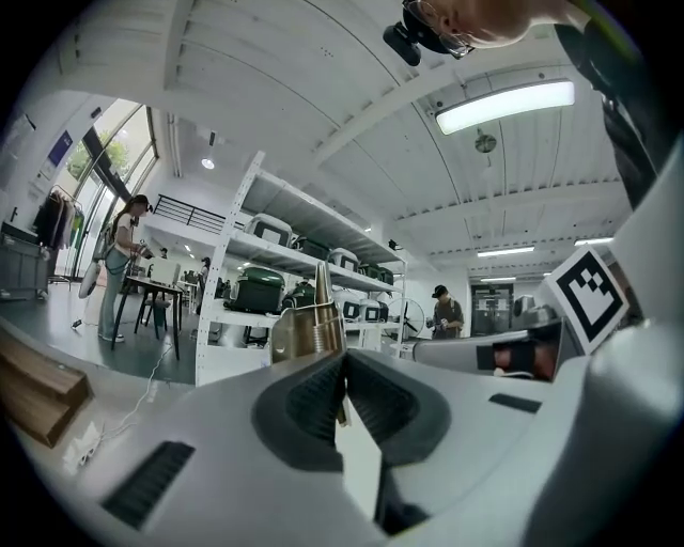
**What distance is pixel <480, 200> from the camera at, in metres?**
1.929 metres

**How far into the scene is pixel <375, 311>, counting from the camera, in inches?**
68.1 inches

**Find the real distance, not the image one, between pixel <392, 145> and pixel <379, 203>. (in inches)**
45.3 inches

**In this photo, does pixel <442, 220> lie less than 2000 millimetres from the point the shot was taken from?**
no

